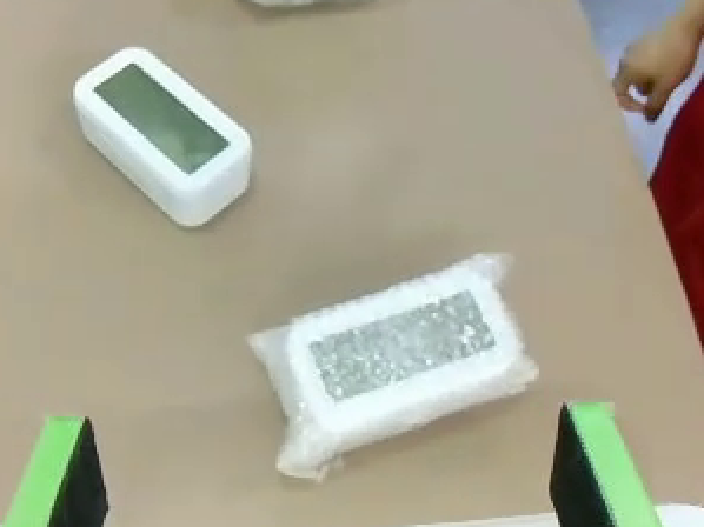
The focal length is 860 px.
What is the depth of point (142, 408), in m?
0.528
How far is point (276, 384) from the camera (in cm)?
51.9
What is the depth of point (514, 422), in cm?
53.7
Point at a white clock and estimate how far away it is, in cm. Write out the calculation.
Position in the image: (154, 125)
Opposite edges: (126, 173), (202, 93)
Apparent size = sqrt((202 - 126)^2 + (173 - 93)^2) = 110 px
Physical size: about 8.0 cm
Distance from the camera = focal length * physical size / apparent size = 860 * 8.0 / 110 = 62.5 cm
